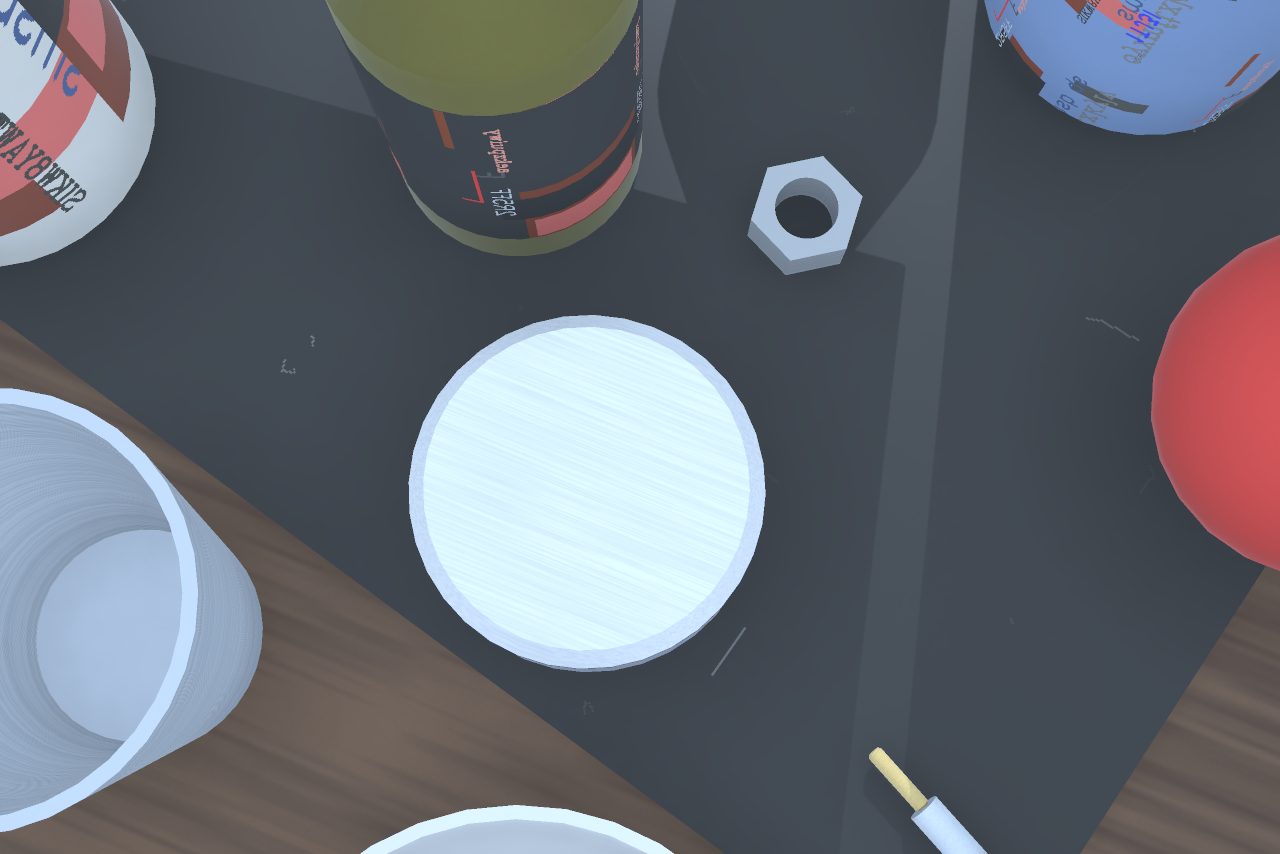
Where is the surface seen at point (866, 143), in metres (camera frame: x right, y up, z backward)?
(0.061, 0.076, -0.417)

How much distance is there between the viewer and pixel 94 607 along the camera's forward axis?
39.2cm

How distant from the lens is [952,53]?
0.422m

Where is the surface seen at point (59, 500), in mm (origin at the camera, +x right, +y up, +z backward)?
(-136, -17, -362)

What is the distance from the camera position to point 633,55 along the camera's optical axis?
1.107 feet

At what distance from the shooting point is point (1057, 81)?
40.1 centimetres

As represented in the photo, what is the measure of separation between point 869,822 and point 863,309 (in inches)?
5.18

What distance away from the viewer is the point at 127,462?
1.028 ft

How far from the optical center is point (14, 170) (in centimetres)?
35.9

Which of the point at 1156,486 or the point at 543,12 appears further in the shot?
the point at 1156,486

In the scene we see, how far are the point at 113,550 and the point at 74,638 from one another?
24 mm

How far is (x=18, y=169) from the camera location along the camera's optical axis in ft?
1.181

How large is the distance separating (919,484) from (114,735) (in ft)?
0.699

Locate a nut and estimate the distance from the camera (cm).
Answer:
[818, 187], 40.6 cm

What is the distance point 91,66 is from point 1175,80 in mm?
260

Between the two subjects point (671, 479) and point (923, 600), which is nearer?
point (671, 479)

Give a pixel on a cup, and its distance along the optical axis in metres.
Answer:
(105, 611), 0.392 metres

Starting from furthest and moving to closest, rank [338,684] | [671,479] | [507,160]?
1. [338,684]
2. [671,479]
3. [507,160]

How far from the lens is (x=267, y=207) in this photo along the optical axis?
1.358 ft
